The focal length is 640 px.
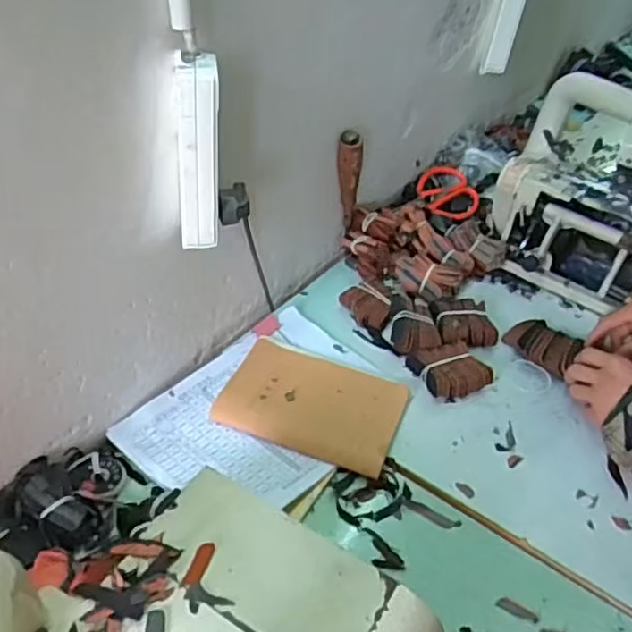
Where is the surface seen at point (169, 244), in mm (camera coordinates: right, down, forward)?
(-148, -72, 644)

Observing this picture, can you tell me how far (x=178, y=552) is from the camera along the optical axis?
1.554ft

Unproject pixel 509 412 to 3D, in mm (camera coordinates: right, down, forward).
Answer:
(232, 115, 767)

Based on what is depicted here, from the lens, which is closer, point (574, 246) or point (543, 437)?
point (543, 437)

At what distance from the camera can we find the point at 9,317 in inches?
20.72

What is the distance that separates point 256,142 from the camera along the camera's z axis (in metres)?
0.691

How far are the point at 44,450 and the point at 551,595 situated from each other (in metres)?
0.514

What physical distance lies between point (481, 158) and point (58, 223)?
0.745 metres

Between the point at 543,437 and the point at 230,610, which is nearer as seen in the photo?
the point at 230,610

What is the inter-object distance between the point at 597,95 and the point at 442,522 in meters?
0.603

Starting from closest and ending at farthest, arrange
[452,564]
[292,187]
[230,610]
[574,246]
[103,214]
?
1. [230,610]
2. [103,214]
3. [452,564]
4. [292,187]
5. [574,246]

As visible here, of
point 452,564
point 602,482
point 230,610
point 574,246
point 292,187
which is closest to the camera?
point 230,610

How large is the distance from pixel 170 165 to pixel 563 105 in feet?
2.080

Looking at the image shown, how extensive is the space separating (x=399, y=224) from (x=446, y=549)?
461 mm

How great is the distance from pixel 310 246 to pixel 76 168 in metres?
0.434

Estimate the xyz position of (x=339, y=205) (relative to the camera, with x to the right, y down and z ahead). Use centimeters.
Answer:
(3.3, -15.6, 90.3)

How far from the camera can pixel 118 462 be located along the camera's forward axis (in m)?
0.687

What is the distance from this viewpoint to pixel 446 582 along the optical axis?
61.5 cm

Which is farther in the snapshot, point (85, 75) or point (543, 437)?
point (543, 437)

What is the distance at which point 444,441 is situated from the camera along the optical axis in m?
0.739

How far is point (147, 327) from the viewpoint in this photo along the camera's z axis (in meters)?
0.685

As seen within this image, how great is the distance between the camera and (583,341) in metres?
0.835

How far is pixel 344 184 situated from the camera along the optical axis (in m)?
0.862
